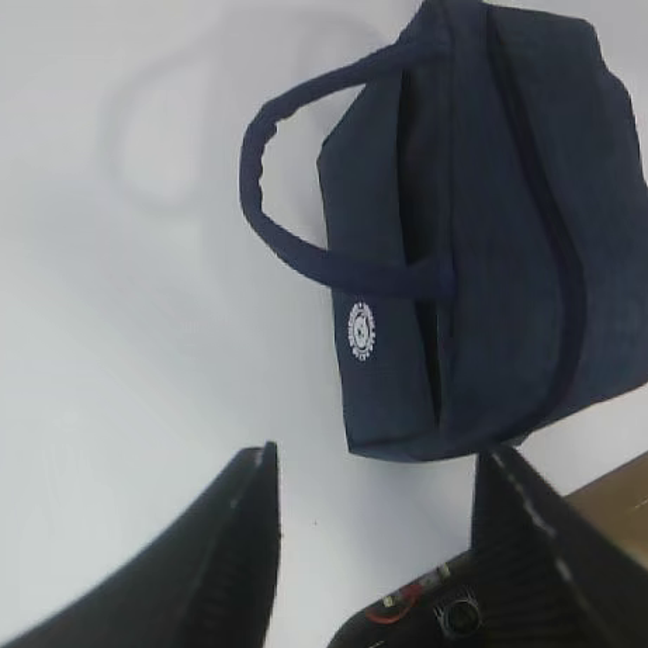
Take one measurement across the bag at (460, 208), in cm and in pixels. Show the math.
True span ≈ 19.9 cm
Edge pixels: (388, 48), (555, 419)
Apparent span = √((555 - 388)² + (419 - 48)²) = 407 px
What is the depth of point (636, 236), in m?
0.316
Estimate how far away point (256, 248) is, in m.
0.479
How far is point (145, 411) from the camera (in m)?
0.436
